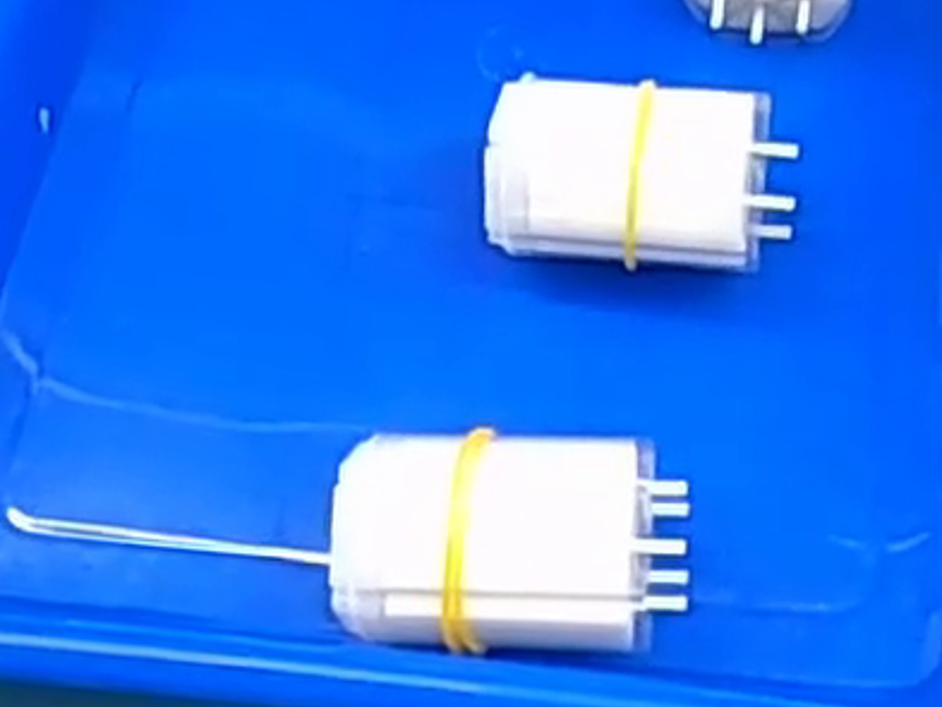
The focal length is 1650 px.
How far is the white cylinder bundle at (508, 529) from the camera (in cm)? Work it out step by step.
Edges: (327, 542), (686, 542)
Physical size ≈ 6.9 cm
Size in the image = 686 - 327 = 359 px
Depth = focal length * physical size / size in the image = 1650 * 6.9 / 359 = 31.7 cm
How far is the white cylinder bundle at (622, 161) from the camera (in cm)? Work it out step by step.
Edges: (482, 178), (795, 199)
Physical size ≈ 6.9 cm
Size in the image = sqrt((795 - 482)^2 + (199 - 178)^2) = 314 px
Depth = focal length * physical size / size in the image = 1650 * 6.9 / 314 = 36.3 cm
